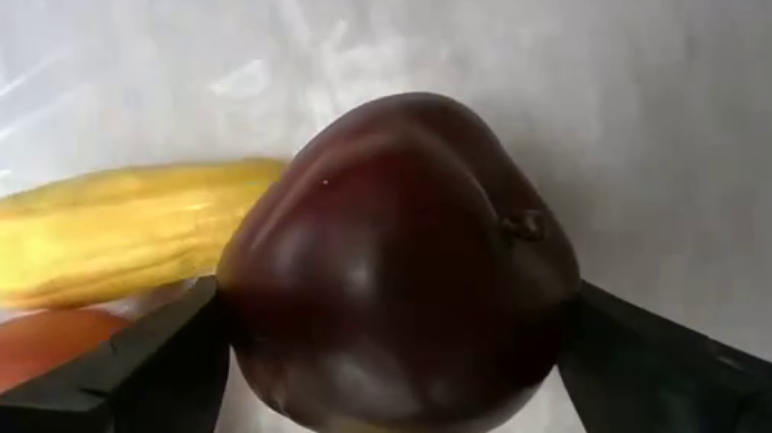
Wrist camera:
will need to grip the dark purple fruit near (x=395, y=266), how wide is it
[A] 6.4 centimeters
[B] 4.2 centimeters
=> [A] 6.4 centimeters
From this vantage point, how far off is the dark purple fruit near (x=395, y=266)?
[A] 7.4 centimeters
[B] 34.9 centimeters
[C] 16.1 centimeters
=> [A] 7.4 centimeters
